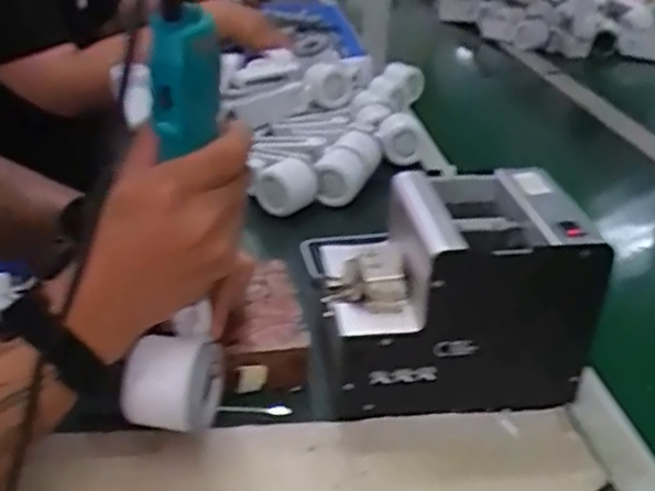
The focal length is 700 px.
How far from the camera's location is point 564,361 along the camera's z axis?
0.508m

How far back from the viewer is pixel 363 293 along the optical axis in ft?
1.693

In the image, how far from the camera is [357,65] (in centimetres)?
103.2

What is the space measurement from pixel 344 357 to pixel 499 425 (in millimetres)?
134

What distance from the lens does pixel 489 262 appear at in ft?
1.507

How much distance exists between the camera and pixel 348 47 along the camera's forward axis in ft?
3.880

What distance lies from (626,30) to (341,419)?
1121 mm

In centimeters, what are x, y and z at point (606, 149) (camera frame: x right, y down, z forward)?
(81.6, -28.3, 208.8)

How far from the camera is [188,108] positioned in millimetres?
378

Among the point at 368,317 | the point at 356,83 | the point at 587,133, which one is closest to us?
the point at 368,317

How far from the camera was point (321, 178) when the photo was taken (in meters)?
0.779

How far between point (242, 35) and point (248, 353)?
2.498 ft

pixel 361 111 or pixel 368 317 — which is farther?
pixel 361 111

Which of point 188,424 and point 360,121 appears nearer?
point 188,424

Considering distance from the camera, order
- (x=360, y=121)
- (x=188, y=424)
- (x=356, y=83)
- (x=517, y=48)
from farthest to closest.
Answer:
(x=517, y=48) > (x=356, y=83) > (x=360, y=121) > (x=188, y=424)

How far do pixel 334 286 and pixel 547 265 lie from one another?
15.6cm

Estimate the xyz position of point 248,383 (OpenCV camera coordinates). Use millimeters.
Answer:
(-61, 106, 530)

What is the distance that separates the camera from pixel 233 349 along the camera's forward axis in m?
0.513

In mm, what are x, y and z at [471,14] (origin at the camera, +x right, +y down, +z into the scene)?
(298, -477, 1458)

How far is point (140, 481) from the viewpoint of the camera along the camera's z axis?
1.471ft

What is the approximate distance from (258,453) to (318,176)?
14.83 inches

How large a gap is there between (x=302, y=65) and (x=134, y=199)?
668mm

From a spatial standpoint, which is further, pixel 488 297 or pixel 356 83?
pixel 356 83
